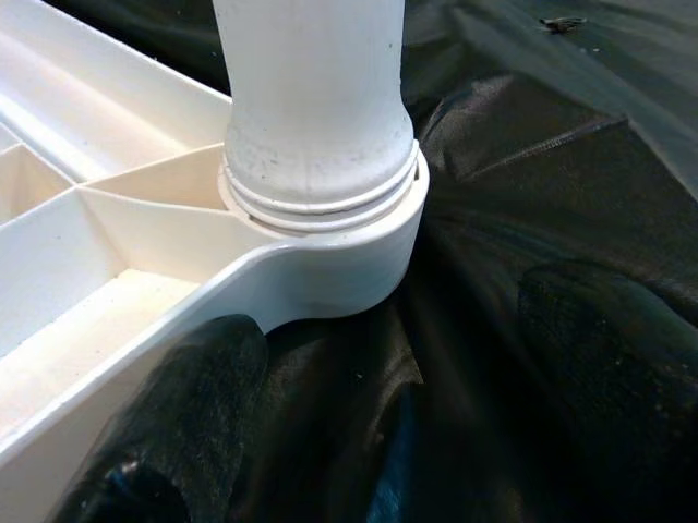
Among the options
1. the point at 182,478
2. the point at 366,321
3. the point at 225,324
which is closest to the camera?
the point at 182,478

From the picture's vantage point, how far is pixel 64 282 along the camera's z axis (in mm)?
139

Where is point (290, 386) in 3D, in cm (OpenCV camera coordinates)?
(-1.5, 3.2, 11.0)

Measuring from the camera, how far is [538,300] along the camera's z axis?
0.297 feet

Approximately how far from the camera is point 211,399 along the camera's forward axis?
7.0 centimetres

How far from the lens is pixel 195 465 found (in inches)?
2.44

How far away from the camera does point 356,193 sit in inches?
3.54

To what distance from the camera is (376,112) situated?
0.086m

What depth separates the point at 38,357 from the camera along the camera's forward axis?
0.147 metres

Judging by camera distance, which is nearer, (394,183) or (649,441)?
(649,441)

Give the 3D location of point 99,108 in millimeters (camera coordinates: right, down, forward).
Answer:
(-109, -65, 192)

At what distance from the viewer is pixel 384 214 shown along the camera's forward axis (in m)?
0.094

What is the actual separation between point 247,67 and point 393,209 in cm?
4.0

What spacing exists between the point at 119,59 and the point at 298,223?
141mm

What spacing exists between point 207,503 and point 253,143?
6.5 cm

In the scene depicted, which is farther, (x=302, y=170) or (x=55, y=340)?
(x=55, y=340)

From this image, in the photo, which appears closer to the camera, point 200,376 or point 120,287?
point 200,376

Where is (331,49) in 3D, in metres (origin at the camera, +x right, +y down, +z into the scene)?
(-0.003, -0.032, 0.069)

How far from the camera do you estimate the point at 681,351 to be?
0.201 ft

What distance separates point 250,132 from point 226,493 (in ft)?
0.219

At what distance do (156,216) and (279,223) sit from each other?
0.122 ft

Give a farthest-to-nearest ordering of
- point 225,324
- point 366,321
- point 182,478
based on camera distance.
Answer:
point 366,321, point 225,324, point 182,478

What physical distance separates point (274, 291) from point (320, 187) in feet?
0.092
